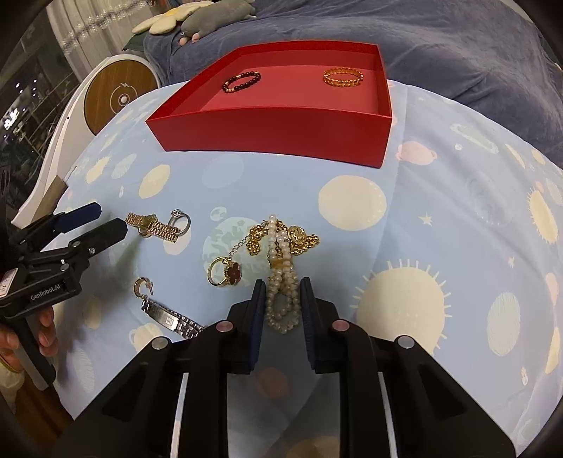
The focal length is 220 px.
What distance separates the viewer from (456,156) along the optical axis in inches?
5.74

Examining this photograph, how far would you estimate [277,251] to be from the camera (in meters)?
0.14

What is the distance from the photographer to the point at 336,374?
9.7 cm

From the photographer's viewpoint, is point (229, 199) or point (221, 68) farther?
point (221, 68)

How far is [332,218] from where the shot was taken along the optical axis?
0.474 feet

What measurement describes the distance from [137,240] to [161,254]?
40 millimetres

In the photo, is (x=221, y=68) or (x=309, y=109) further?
(x=221, y=68)

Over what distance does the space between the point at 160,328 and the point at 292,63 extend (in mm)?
397

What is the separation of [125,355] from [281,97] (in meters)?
0.32

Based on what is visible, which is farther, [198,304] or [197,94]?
[197,94]

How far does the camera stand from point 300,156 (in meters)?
0.18

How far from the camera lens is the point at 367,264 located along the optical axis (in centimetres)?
12.6

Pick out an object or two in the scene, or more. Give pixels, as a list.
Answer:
- pearl bracelet (281,282)

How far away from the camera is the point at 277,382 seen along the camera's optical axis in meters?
0.10

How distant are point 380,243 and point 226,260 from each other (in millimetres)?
103

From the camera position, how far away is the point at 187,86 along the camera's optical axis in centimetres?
21.8

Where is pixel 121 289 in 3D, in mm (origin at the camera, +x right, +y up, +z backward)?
(-139, -53, -145)

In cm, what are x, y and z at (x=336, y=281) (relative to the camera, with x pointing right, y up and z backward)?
(3.2, -3.1, -12.4)
